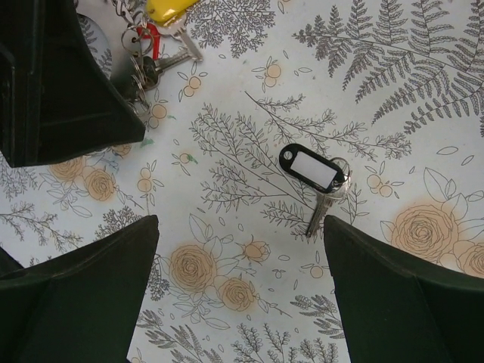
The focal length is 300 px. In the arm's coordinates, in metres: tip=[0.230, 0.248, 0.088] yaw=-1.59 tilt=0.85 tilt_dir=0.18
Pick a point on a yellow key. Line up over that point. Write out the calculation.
Yellow key: pixel (162, 10)
Going straight down, the gripper lands at: (263, 206)
Error right in the picture ≈ -0.076 m
Error up in the picture ≈ 0.146 m
Picture right, in the arm's axes = (cos(yaw), sin(yaw)) = (cos(-1.59), sin(-1.59)) = (-0.019, -1.000)
Picture up, in the arm's axes = (-sin(yaw), cos(yaw)) = (1.000, -0.019)
Move = error right × picture right + error up × picture up = -0.076 × (-0.019, -1.000) + 0.146 × (1.000, -0.019) = (0.147, 0.073) m
Target = tip + move = (0.230, 0.248) + (0.147, 0.073) = (0.377, 0.321) m
Length of the move = √(0.147² + 0.073²) = 0.164 m
Lined up already (within 0.02 m)? 0.164 ≥ 0.02, so no
